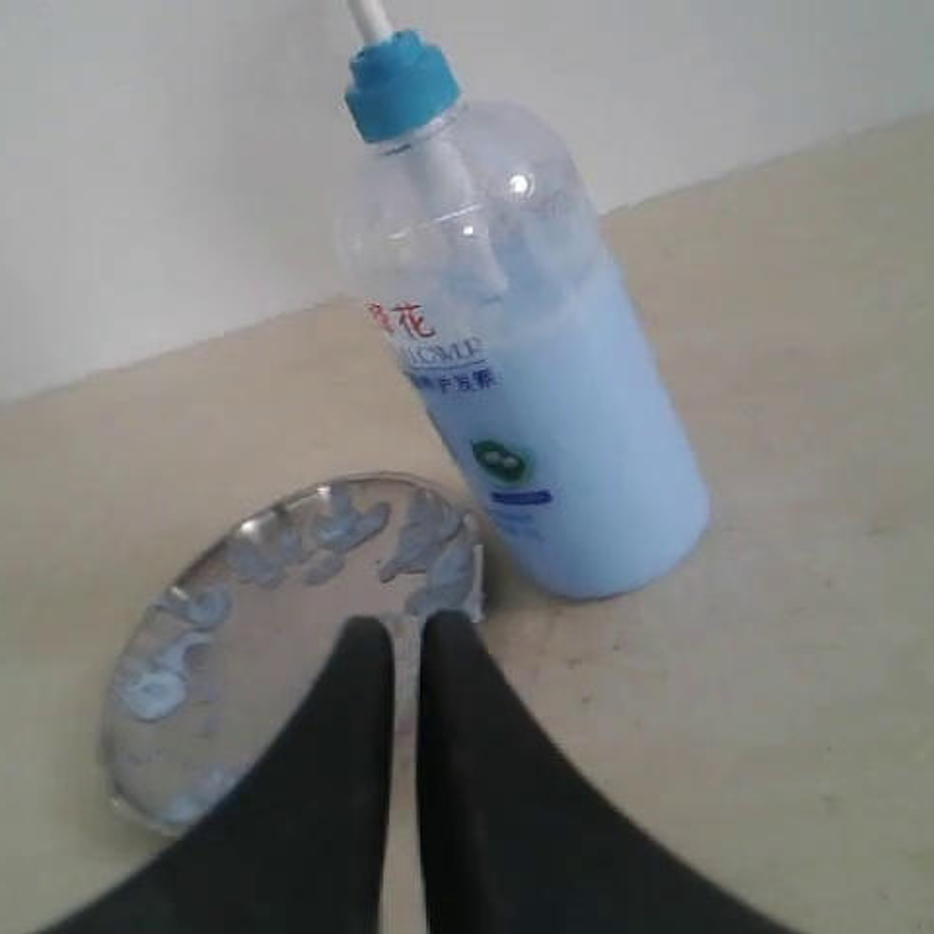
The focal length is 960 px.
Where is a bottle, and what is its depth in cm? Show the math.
Location: (477, 261)
Edge pixels: (388, 341), (604, 245)
Size in pixels = √((604 − 388)² + (341 − 245)²) = 236 px
Actual size ≈ 8.2 cm
Distance from the camera = focal length × actual size ÷ size in pixels = 960 × 8.2 ÷ 236 = 33.4 cm
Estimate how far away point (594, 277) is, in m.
0.323
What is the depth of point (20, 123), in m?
0.729
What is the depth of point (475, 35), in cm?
60.7
